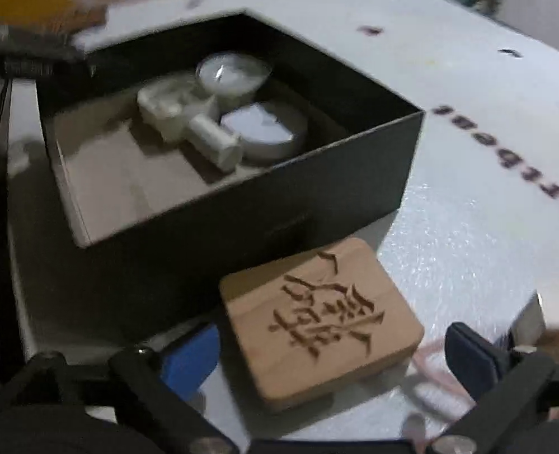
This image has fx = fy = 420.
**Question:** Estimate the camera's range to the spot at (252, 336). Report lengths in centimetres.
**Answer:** 16.6 centimetres.

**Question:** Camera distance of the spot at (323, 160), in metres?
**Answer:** 0.174 metres.

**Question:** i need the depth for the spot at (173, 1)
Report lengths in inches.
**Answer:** 21.9 inches.

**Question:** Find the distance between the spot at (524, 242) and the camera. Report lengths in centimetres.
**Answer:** 22.8 centimetres.

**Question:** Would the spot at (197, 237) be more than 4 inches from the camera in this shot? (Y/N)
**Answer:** Y.

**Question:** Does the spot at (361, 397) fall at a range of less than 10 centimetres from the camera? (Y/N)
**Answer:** N.

